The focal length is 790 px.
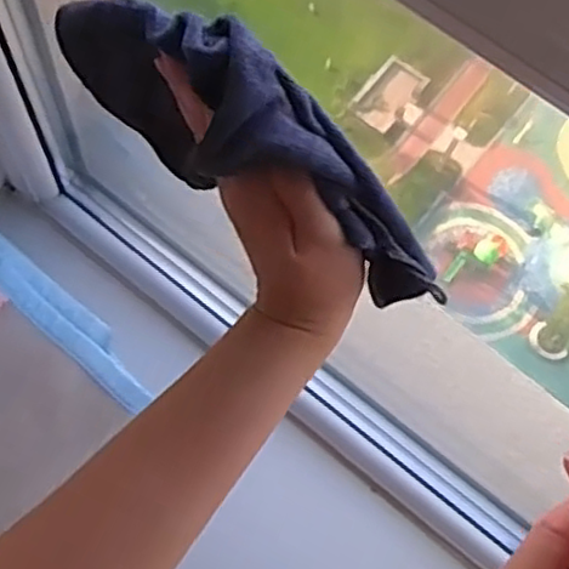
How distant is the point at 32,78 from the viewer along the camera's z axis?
58.5 centimetres

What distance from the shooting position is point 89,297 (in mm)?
832

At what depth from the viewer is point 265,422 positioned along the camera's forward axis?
0.389m

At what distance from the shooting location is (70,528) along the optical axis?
35.9 cm

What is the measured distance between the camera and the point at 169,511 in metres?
0.370

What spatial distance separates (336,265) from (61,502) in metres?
0.167

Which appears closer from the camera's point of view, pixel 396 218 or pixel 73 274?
pixel 396 218

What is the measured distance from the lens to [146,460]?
37.1cm

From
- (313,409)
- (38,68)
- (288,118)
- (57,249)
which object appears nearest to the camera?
(288,118)

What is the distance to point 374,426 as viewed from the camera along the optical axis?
2.331 ft

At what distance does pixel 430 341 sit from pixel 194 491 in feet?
1.499

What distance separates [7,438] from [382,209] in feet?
1.490

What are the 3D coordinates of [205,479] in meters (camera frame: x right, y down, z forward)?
(-0.038, 0.093, 0.379)

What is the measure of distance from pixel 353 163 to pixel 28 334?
439 millimetres

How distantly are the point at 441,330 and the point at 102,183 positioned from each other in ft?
1.199

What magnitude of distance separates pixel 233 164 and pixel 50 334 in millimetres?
416

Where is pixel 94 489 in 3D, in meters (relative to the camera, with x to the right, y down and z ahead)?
(-0.089, 0.095, 0.368)

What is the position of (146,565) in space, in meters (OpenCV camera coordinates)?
(-0.064, 0.129, 0.367)

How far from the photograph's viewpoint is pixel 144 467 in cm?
37.0

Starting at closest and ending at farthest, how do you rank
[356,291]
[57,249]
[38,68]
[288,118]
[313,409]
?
[288,118], [356,291], [38,68], [313,409], [57,249]

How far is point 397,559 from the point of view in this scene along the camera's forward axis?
700 mm
